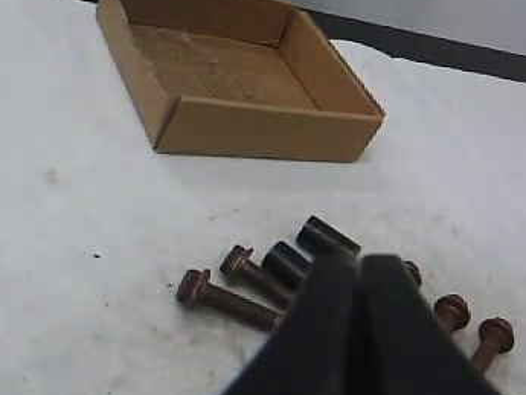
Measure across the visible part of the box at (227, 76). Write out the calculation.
True size ~ 18.3 cm
Edge pixels: (111, 53), (380, 107)
Size in pixels = sqrt((380 - 111)**2 + (107 - 53)**2) = 274 px
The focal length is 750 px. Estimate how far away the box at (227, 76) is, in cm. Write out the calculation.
Distance = focal length * true size / size in pixels = 750 * 18.3 / 274 = 50.1 cm
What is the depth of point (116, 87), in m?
0.468
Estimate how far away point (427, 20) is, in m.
1.141
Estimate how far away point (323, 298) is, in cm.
10.0
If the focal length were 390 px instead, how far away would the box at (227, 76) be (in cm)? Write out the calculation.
Distance = focal length * true size / size in pixels = 390 * 18.3 / 274 = 26.0 cm
